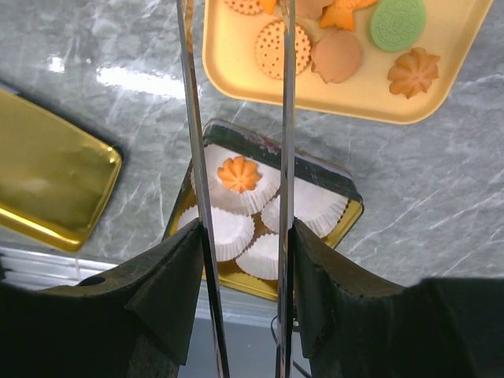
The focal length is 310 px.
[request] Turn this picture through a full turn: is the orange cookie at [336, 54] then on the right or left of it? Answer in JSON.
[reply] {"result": "right"}
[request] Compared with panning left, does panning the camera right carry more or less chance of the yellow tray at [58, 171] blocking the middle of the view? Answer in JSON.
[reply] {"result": "less"}
